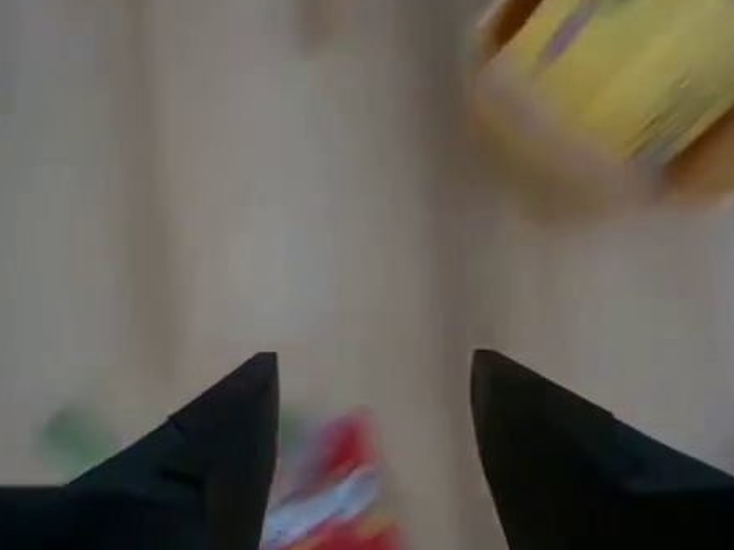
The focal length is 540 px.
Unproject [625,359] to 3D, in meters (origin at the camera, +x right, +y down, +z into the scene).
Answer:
(0.106, 0.035, 0.234)

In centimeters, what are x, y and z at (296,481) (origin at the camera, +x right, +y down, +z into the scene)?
(-2.9, 8.4, 21.6)

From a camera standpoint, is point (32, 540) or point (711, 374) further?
point (711, 374)

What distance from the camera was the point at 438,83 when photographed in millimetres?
240

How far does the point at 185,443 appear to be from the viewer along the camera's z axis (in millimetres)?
66

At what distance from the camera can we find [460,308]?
23.2cm

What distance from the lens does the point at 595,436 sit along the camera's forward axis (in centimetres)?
7.2

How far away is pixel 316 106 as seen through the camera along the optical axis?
237 millimetres

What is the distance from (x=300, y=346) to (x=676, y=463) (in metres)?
0.174

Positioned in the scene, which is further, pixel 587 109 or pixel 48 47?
pixel 48 47

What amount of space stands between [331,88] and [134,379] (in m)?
0.153

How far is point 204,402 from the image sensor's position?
0.260 feet

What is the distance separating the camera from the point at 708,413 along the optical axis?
23.3 cm

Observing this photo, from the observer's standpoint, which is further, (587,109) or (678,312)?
(678,312)

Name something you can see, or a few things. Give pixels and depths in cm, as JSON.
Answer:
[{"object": "red packet", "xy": [333, 494], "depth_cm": 21.6}]

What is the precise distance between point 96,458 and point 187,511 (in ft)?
0.647

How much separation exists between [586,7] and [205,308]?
186 mm

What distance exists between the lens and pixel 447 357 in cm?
23.0
